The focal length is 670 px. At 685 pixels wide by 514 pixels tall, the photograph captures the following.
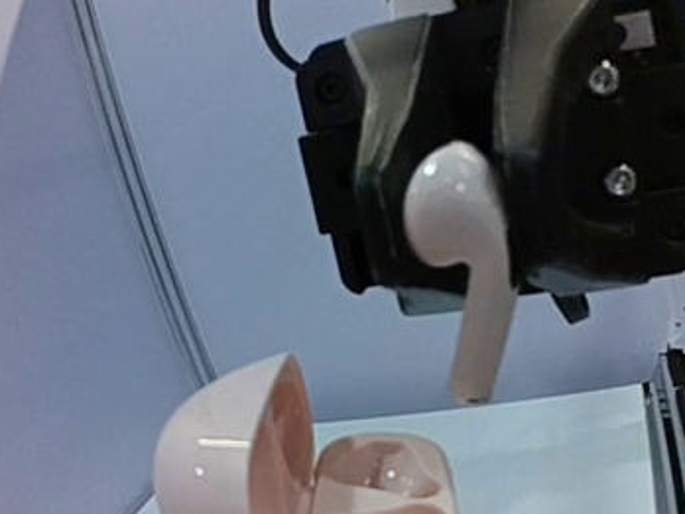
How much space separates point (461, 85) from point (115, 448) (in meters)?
0.90

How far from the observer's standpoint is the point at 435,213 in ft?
0.25

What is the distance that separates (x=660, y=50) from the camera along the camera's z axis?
14.1 cm

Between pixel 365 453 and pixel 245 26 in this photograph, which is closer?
pixel 365 453

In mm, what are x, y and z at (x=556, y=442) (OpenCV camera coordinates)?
(261, 228, 774)

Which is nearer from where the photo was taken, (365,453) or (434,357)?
(365,453)

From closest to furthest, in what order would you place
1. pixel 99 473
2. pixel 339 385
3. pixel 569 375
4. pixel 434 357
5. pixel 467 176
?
pixel 467 176
pixel 99 473
pixel 569 375
pixel 434 357
pixel 339 385

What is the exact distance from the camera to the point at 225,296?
1081mm

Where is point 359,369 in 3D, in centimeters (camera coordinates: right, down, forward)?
(2.6, 17.5, 103.9)

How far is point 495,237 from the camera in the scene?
0.250ft

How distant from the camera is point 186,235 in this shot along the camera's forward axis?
107.1 centimetres

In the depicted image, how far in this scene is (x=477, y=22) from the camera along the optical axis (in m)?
0.14

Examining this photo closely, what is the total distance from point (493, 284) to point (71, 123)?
1.00 metres

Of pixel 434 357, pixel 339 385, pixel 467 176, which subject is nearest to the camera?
pixel 467 176

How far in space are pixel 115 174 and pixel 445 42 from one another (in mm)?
982

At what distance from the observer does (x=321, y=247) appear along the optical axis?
39.16 inches

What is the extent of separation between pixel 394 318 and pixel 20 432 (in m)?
0.55

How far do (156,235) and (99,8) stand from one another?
386mm

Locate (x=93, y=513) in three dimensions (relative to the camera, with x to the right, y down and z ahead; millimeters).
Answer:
(-347, 351, 839)

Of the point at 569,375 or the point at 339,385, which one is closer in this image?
the point at 569,375

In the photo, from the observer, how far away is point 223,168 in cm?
101.0

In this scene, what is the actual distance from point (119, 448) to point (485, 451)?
52.1 centimetres

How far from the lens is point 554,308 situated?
910mm
